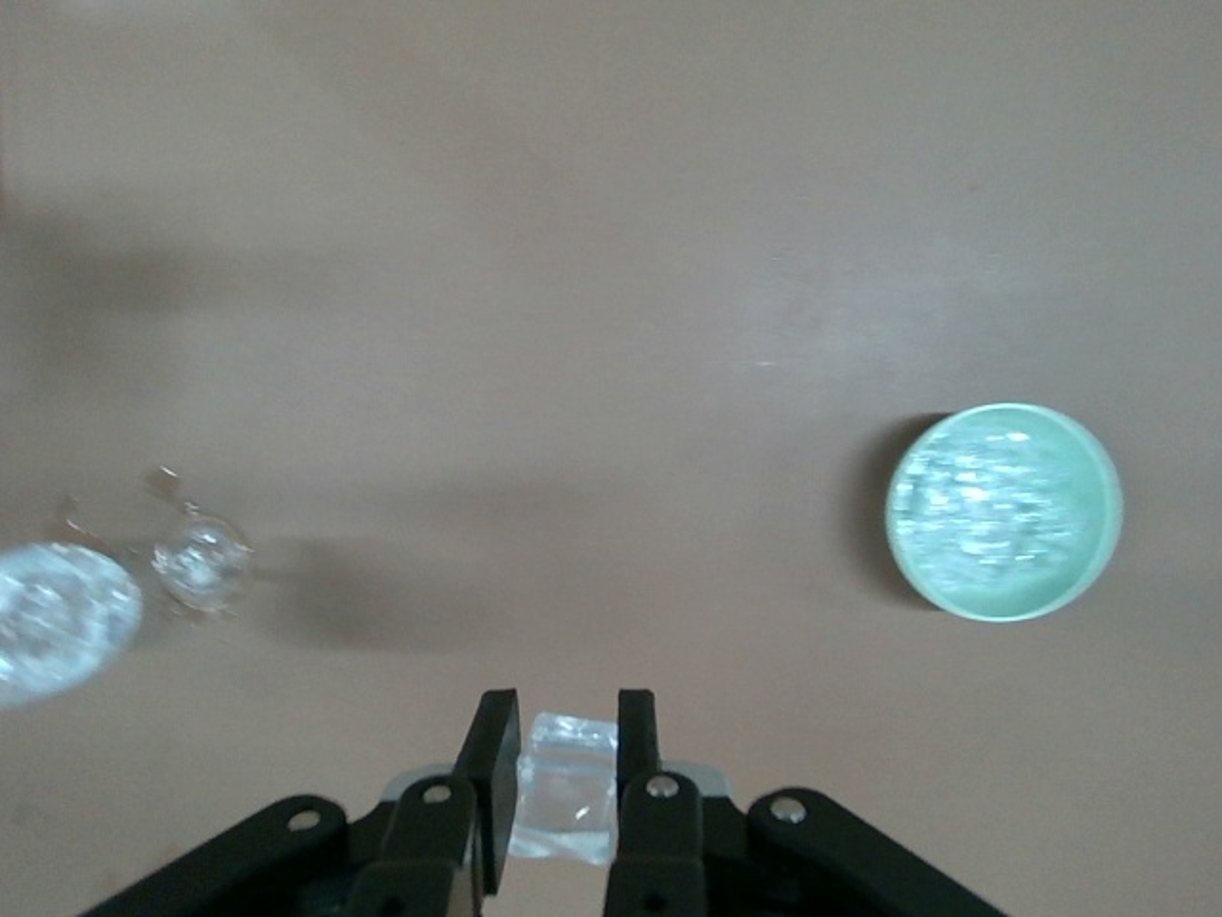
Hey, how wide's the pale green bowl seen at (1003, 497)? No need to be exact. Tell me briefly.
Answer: The breadth of the pale green bowl seen at (1003, 497) is about 0.14 m.
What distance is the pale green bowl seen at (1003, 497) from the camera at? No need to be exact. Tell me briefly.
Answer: The pale green bowl seen at (1003, 497) lies at roughly 0.48 m from the camera.
